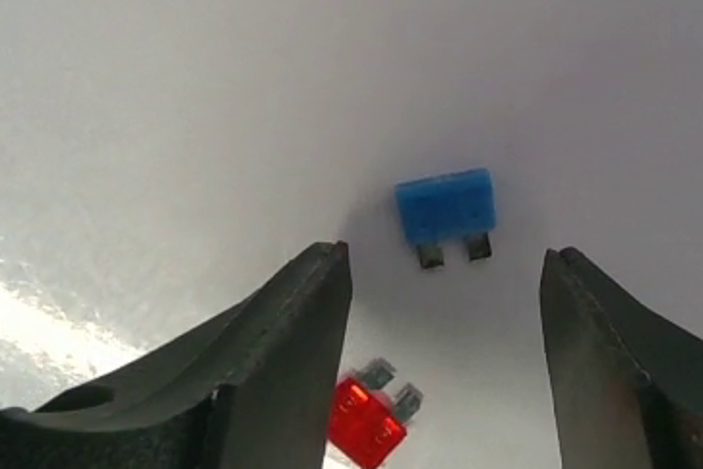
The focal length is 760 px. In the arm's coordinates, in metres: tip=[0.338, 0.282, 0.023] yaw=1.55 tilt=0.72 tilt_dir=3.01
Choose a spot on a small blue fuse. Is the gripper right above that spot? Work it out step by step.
Small blue fuse: at (442, 208)
Where the gripper would land: (427, 252)
Gap right in the picture ≈ 0.003 m
Gap up in the picture ≈ 0.010 m
Picture right, in the arm's axes = (cos(yaw), sin(yaw)) = (cos(1.55), sin(1.55)) = (0.021, 1.000)
Picture up, in the arm's axes = (-sin(yaw), cos(yaw)) = (-1.000, 0.021)
Move = gap right * picture right + gap up * picture up = 0.003 * (0.021, 1.000) + 0.010 * (-1.000, 0.021) = (-0.010, 0.003) m
Goal = tip + move = (0.338, 0.282) + (-0.010, 0.003) = (0.328, 0.285) m
Distance to move = sqrt((-0.010)^2 + 0.003^2) = 0.010 m
Lined up (within 0.02 m)? 0.010 < 0.02, so yes
